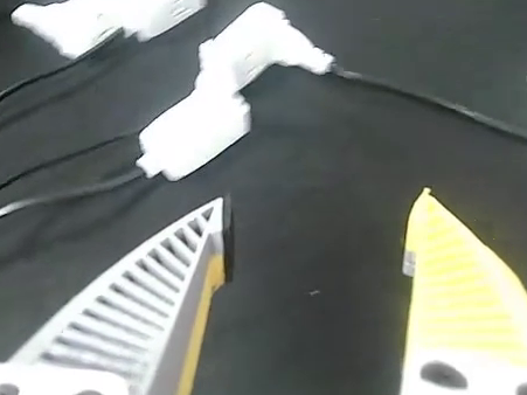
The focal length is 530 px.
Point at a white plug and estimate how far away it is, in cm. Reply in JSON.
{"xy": [259, 40], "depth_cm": 30.5}
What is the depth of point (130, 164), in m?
0.277
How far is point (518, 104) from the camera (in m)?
0.297
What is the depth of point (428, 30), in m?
0.338
